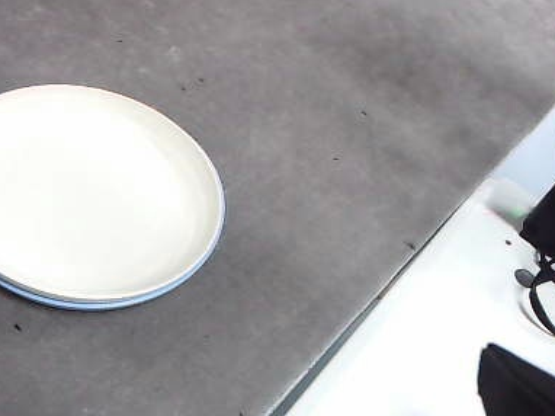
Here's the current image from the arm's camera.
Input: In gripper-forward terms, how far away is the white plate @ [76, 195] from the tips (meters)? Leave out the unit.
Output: 0.367
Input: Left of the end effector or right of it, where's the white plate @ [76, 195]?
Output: left
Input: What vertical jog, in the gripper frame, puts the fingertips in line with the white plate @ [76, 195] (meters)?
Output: 0.096 down
